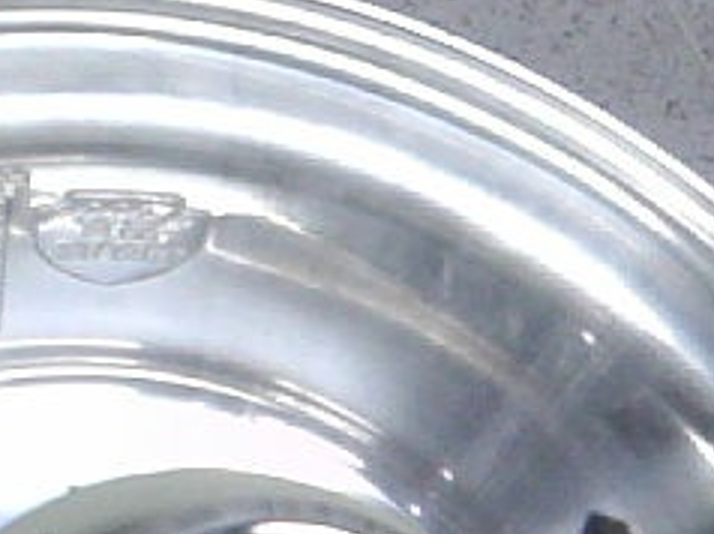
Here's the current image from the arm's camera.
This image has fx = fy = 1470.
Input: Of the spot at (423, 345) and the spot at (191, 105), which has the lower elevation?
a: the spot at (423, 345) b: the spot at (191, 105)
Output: a
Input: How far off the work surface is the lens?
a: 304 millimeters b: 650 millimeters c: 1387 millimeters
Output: a
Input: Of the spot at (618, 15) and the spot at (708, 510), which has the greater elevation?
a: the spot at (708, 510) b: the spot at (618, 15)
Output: a
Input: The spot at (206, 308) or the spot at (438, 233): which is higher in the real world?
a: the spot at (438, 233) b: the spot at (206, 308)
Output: a
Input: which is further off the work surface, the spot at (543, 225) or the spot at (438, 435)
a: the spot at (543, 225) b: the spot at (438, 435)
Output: a
